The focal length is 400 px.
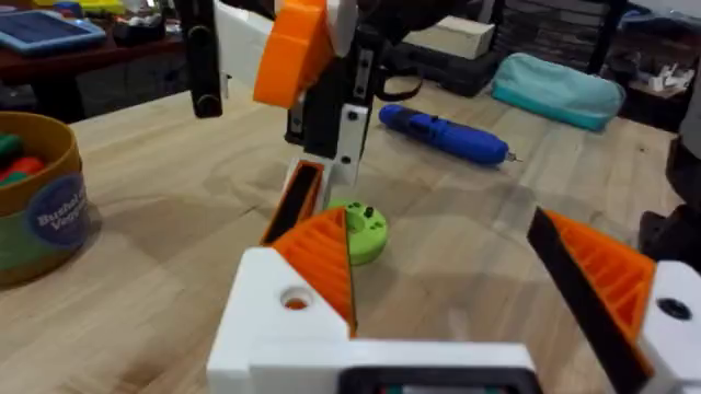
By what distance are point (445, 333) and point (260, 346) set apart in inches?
11.25

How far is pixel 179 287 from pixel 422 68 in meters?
0.716

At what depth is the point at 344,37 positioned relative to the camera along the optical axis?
0.227 meters

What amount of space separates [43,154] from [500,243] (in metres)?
0.469

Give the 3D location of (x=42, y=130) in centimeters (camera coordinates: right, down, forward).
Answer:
(-27.4, -6.3, 35.8)

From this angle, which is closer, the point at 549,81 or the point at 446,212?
the point at 446,212

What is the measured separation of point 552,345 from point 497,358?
0.312 m

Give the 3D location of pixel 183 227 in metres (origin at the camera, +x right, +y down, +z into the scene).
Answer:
(-0.169, 0.027, 0.411)

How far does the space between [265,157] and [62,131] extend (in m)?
0.237

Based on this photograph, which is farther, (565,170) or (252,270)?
(565,170)

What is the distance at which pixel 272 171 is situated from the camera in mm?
516

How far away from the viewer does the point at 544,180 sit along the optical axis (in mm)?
580

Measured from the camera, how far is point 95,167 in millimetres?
477

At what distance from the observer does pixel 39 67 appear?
2.656 feet

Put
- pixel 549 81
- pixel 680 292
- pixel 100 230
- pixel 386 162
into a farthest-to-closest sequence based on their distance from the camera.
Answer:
pixel 549 81, pixel 386 162, pixel 100 230, pixel 680 292

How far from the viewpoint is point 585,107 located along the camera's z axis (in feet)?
2.452

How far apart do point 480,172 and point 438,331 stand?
302 millimetres

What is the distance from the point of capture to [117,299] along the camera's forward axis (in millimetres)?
331

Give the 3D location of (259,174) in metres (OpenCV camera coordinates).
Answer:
(-0.112, -0.034, 0.508)

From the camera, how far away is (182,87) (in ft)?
8.192

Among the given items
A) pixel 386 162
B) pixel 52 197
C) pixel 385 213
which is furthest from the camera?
pixel 386 162

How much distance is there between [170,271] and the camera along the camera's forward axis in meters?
0.361

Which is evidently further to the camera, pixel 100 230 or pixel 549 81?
pixel 549 81
